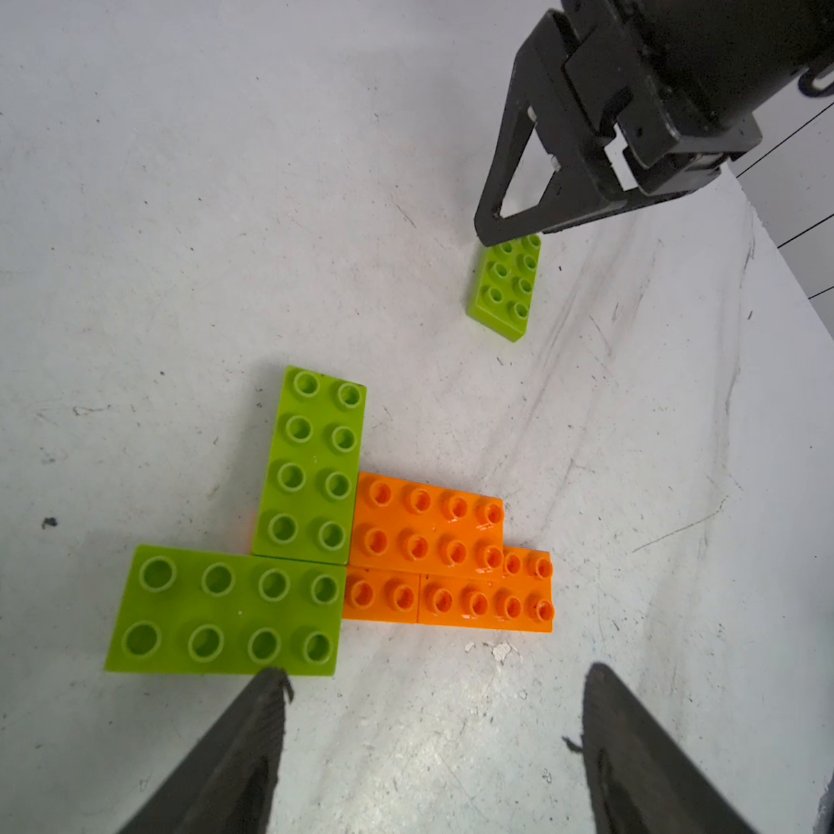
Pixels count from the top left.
The width of the green brick at [307, 502] is 1.2 in.
A straight line from the lime-green studded plastic brick at [215, 612] to the green brick at [307, 502] would be 1.6 in long.
In camera coordinates, the green brick at [307, 502] has a depth of 6.1 in.
